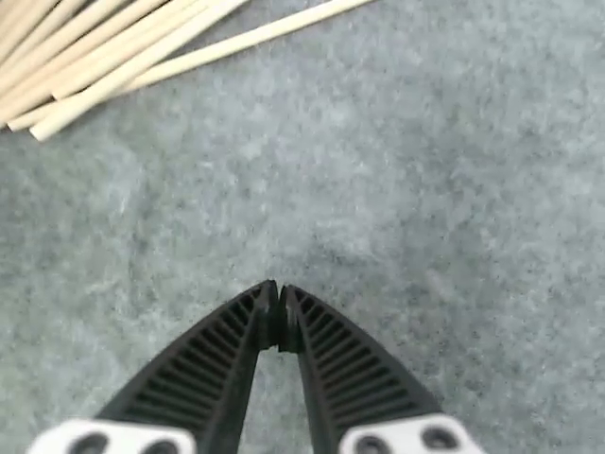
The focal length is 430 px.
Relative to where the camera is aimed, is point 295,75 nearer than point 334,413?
No

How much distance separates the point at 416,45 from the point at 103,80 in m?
0.132

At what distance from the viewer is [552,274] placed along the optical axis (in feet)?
0.561

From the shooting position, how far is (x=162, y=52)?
0.174 m

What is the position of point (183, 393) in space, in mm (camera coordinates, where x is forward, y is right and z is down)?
(86, -23, 33)

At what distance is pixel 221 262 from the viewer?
162 millimetres

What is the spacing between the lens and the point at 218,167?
170 millimetres

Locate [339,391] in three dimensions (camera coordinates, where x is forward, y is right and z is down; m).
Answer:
(0.089, 0.009, 0.034)

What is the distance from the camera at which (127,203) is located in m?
0.164

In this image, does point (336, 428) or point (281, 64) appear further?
point (281, 64)

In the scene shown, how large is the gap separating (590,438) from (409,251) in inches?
3.76

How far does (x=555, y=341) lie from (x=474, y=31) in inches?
5.37

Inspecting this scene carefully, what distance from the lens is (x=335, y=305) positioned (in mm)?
161

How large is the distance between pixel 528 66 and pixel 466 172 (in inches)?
2.38

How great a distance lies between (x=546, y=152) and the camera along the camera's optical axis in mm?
182

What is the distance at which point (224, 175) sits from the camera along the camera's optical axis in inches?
6.67

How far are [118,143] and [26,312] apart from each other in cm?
7.0

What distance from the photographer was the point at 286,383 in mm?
154

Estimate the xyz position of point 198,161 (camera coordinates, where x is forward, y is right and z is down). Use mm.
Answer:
(170, -39, -26)

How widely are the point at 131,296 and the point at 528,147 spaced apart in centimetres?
17.1

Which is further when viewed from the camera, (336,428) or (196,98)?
(196,98)
